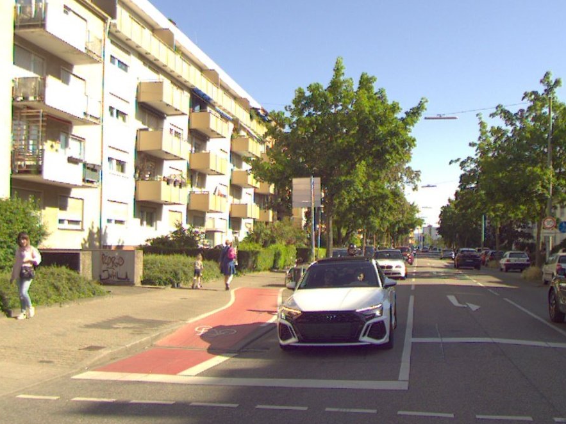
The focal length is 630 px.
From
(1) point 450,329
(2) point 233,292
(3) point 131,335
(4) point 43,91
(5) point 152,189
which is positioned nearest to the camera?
(3) point 131,335

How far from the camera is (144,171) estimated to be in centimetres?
3547

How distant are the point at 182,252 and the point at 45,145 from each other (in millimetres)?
7709

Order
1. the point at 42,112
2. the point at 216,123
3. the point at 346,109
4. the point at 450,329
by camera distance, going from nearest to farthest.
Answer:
the point at 450,329 → the point at 42,112 → the point at 346,109 → the point at 216,123

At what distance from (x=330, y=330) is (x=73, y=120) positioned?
22.7 meters

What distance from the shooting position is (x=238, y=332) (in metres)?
11.8

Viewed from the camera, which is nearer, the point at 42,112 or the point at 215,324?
the point at 215,324

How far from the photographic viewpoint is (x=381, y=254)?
31.9 m

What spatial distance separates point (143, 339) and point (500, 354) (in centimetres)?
586

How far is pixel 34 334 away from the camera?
10.2 m

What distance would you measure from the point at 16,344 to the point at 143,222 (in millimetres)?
28210

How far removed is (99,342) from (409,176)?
6323cm

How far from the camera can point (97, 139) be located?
103ft

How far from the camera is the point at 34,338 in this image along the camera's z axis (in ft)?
32.2

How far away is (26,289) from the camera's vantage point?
12.6 m

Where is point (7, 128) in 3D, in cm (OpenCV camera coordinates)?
(-1049, -305, 2369)

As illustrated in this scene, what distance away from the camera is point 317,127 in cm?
3042

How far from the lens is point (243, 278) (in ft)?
81.3

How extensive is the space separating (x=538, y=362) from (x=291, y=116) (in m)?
21.9

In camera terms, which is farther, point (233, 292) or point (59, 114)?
point (59, 114)

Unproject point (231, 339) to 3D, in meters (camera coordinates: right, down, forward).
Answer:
(-0.93, 2.17, 11.07)

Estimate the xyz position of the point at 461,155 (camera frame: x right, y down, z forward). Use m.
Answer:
(10.83, -3.27, 39.13)

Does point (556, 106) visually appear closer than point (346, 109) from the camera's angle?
No
